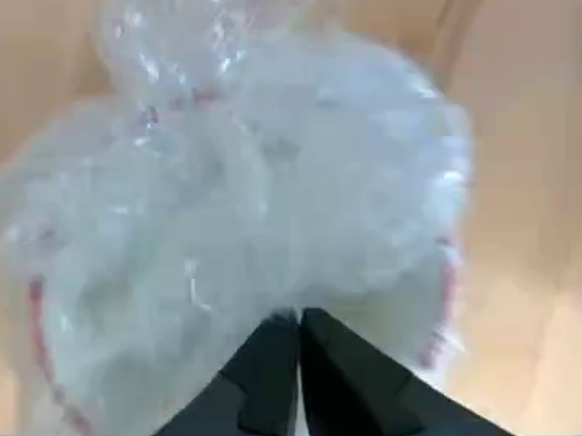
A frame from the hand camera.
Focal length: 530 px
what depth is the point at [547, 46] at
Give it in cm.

21.4 centimetres

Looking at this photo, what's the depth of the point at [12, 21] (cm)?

16.4 centimetres

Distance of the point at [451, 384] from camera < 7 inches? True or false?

False

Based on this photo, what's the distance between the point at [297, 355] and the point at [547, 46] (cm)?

18.6 centimetres

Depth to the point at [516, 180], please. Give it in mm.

222 millimetres

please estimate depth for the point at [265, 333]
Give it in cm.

9.0 centimetres

